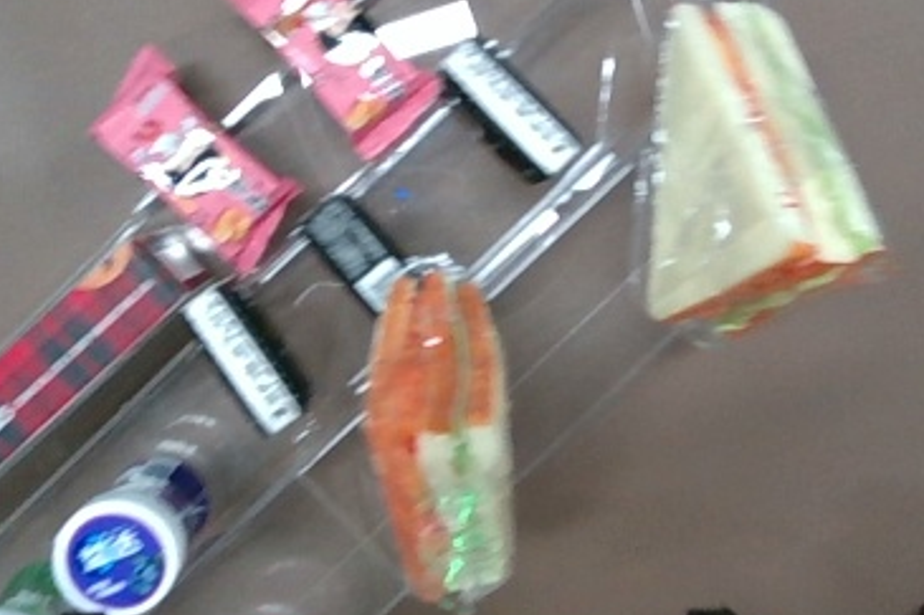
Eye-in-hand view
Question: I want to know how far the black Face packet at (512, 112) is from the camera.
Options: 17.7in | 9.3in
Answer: 17.7in

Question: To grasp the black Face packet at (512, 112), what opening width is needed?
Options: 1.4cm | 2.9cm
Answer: 2.9cm

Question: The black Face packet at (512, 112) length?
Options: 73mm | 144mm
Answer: 73mm

